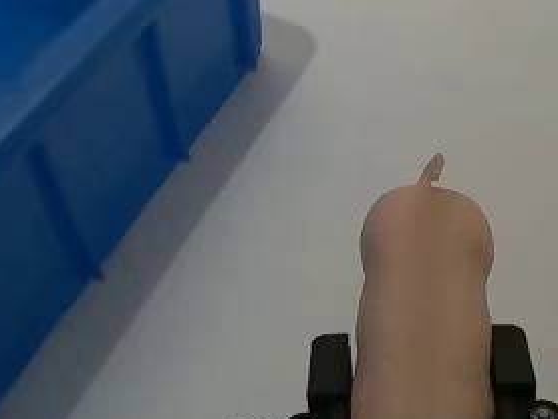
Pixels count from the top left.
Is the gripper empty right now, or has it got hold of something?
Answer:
The gripper appears to be holding a beige-pink object between its jaws.
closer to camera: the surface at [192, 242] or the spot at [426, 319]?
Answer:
the spot at [426, 319]
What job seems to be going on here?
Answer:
Picking and placing an object
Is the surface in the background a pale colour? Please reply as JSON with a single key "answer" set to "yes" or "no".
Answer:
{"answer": "yes"}
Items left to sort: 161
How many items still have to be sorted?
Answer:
There are 161 items left to sort.
